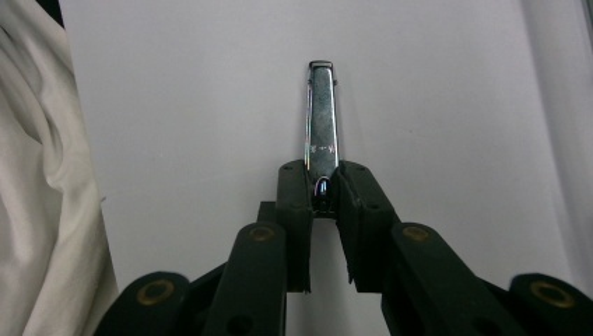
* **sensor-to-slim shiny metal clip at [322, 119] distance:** 0.10 m.
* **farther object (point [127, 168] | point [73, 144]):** Point [73, 144].
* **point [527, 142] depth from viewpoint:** 0.11 m.
